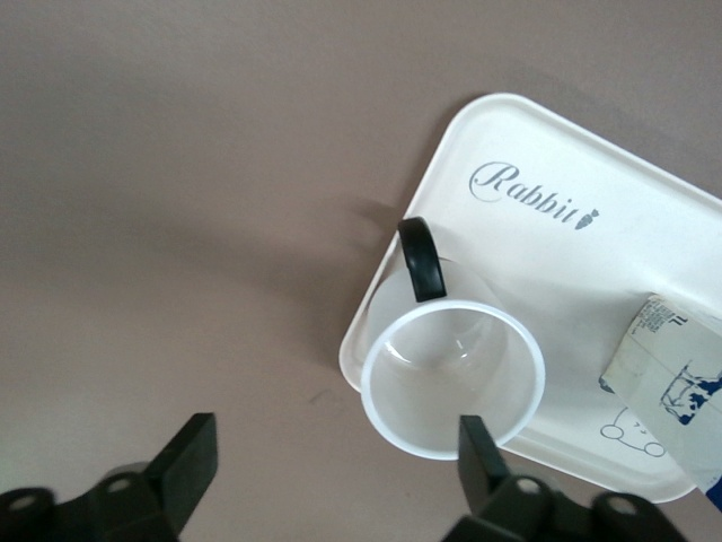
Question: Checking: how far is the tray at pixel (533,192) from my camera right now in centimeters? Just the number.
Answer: 27.8

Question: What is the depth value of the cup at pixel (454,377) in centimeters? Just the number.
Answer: 30.5

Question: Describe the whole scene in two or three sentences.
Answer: A white mug with a black handle sits on the edge of a white tray printed with a rabbit design and lettering. A white carton with a dark blue cow picture is also on the tray, partly cut off at the right. The surface underneath is a plain greyish brown, and two black gripper fingers reach in from the bottom.

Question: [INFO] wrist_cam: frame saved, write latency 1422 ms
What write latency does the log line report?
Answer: 1422 ms

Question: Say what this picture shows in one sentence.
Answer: A black gripper is near a white tray that holds a white mug and a printed carton.

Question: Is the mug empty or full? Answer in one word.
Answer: Empty

